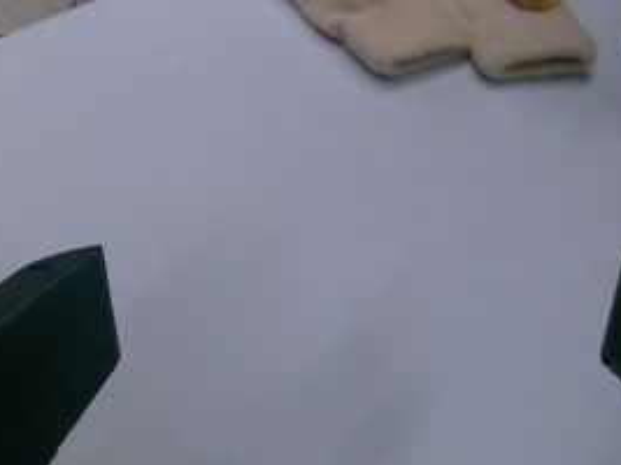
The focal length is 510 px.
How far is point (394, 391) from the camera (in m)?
0.20
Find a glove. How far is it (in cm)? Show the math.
Position in the image: (401, 36)
Endpoints: (340, 40), (591, 40)
Size in pixels = 591 - 340 = 251 px
Physical size: about 15.9 cm
Depth = focal length * physical size / size in pixels = 510 * 15.9 / 251 = 32.3 cm
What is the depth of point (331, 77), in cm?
33.0
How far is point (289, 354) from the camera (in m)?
0.21
